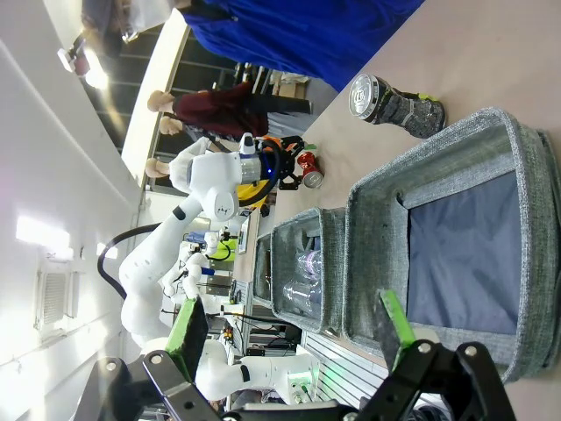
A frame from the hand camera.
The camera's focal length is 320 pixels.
What's the z-distance of the spot at (99, 155) from the camera? [m]
Answer: 3.31 m
please estimate depth for the spot at (101, 396)
[m]
Answer: 0.08 m
Give me the depth of the spot at (254, 335). [m]
Answer: 2.56 m
Report the depth value at the spot at (429, 316). [m]
Answer: 0.36 m
is the spot at (73, 352) behind the spot at (478, 239) depth-wise
Reply YES or NO.
Answer: YES
Could you work out the distance between the spot at (99, 155) and the spot at (73, 352)? [m]
Answer: 2.25 m
What depth would a depth sensor at the camera report for the spot at (38, 217)? [m]
Answer: 2.08 m
How much distance lies between the spot at (478, 239) and the spot at (254, 335), point to point? [m]
Answer: 2.50 m
